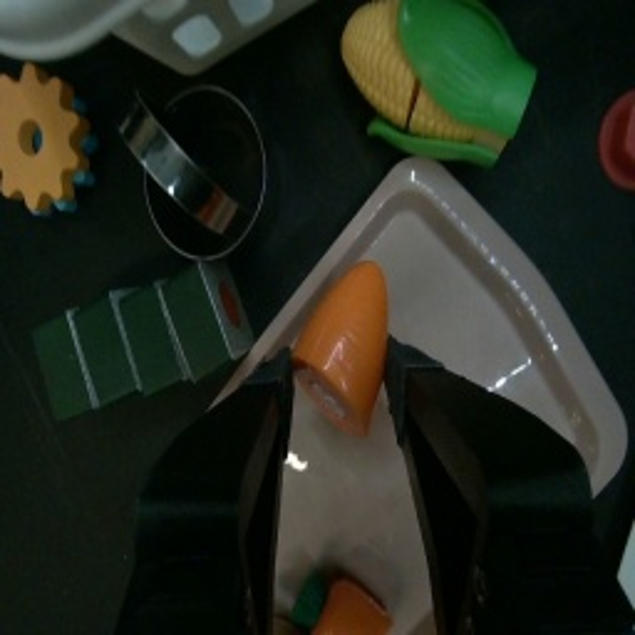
From the lens, the point at [55, 199] is about 7 in away.
Measured from the camera, the farther of the point at [80, 564] and the pink cutting board near [509, 311] is the point at [80, 564].
Going straight from the point at [55, 199] to the point at [80, 564] covers 6 in.
The photo places the point at [298, 102] at a depth of 7 in.
Seen from the camera, the point at [596, 107] lies at a depth of 7 in.
The straight-line distance between the point at [596, 107] and the pink cutting board near [509, 311] is 3 in.
